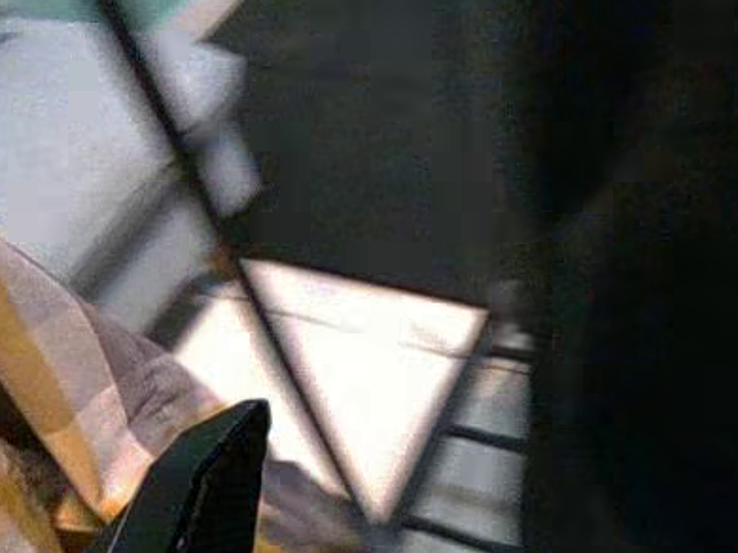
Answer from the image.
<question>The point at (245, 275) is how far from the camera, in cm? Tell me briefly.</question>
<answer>The z-distance from the camera to the point at (245, 275) is 39.3 cm.</answer>
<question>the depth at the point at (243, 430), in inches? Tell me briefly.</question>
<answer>In camera coordinates, the point at (243, 430) has a depth of 4.0 in.</answer>
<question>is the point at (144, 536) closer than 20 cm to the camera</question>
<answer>Yes</answer>
